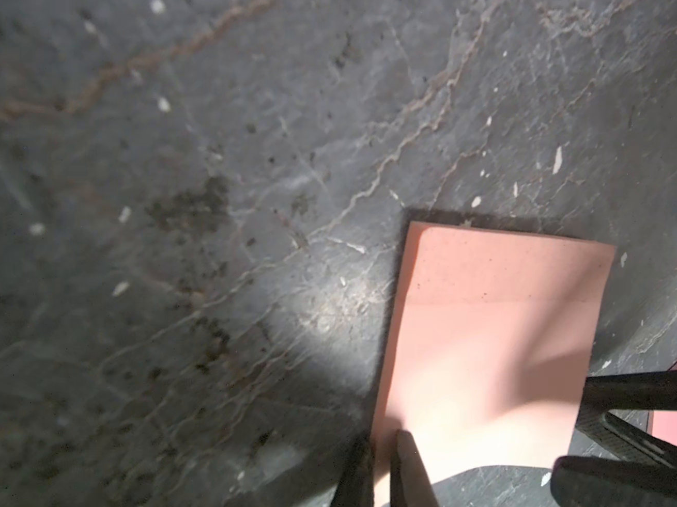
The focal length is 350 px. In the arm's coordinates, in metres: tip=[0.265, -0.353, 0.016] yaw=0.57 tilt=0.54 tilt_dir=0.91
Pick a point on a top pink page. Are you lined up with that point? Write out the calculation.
Top pink page: pixel (488, 371)
Spot straight below the gripper: (381, 456)
Gap right in the picture ≈ 0.034 m
Gap up in the picture ≈ 0.016 m
Picture right, in the arm's axes = (cos(yaw), sin(yaw)) = (cos(0.57), sin(0.57)) = (0.842, 0.540)
Picture up, in the arm's axes = (-sin(yaw), cos(yaw)) = (-0.540, 0.842)
Move = gap right × picture right + gap up × picture up = 0.034 × (0.842, 0.540) + 0.016 × (-0.540, 0.842) = (0.020, 0.032) m
New position = tip + move = (0.265, -0.353) + (0.020, 0.032) = (0.285, -0.321) m
Length of the move = √(0.020² + 0.032²) = 0.038 m
Lined up (within 0.02 m)? 0.038 ≥ 0.02, so no
